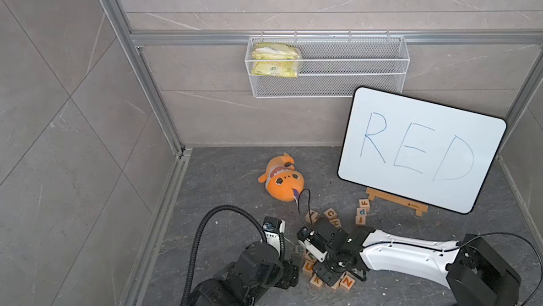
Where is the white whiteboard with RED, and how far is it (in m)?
(394, 144), 0.973 m
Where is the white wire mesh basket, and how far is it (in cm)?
(295, 64), 89.4 cm
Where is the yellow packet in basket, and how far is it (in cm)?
(279, 60), 89.4 cm
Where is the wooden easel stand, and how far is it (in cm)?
(420, 208), 101.4 cm
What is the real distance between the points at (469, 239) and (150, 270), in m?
0.847
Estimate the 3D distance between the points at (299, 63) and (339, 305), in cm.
64.5
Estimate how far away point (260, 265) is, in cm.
57.6
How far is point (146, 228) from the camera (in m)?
1.074
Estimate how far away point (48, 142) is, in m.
0.684
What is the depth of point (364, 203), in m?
1.043
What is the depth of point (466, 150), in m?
0.925
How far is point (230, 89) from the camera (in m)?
1.080
